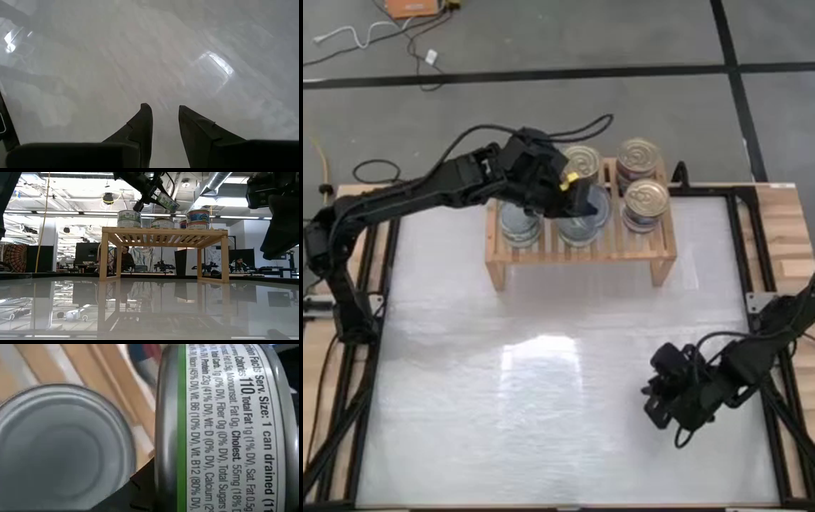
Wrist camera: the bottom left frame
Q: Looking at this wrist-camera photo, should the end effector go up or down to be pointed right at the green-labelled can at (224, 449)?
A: up
